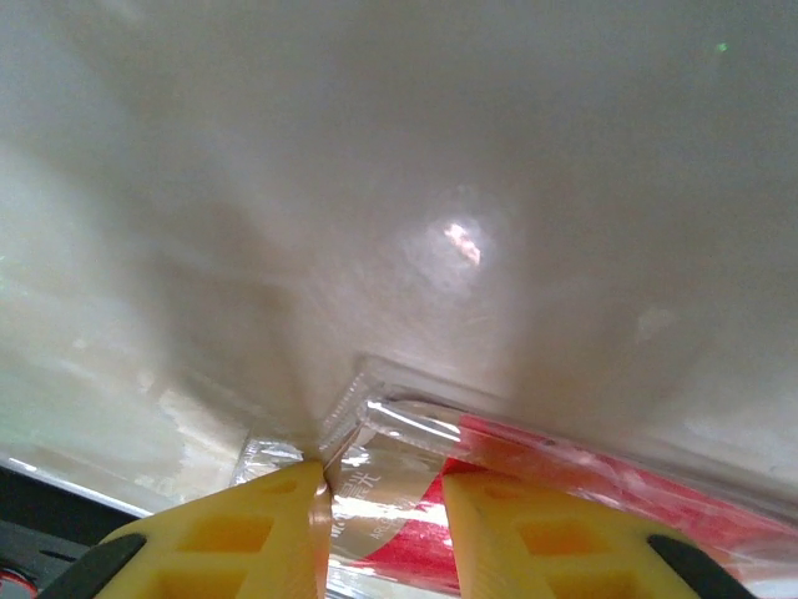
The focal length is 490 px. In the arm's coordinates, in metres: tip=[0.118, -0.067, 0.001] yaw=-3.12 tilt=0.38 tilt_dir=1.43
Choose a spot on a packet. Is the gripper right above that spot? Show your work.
Packet: at (399, 493)
Where the gripper would land: (395, 482)
Offset right in the picture: about 0.001 m
Offset up in the picture: about 0.006 m, ignoring height (the point only appears below the landing spot because of the viewpoint)
Picture right, in the arm's axes = (cos(yaw), sin(yaw)) = (cos(-3.12), sin(-3.12)) = (-1.000, -0.022)
Picture up, in the arm's axes = (-sin(yaw), cos(yaw)) = (0.022, -1.000)
Move = offset right * picture right + offset up * picture up = 0.001 * (-1.000, -0.022) + 0.006 * (0.022, -1.000) = (-0.001, -0.006) m
Target = tip + move = (0.118, -0.067) + (-0.001, -0.006) = (0.117, -0.073) m
Length of the move = sqrt((-0.001)^2 + (-0.006)^2) = 0.006 m
Lined up (within 0.02 m)? 0.006 < 0.02, so yes
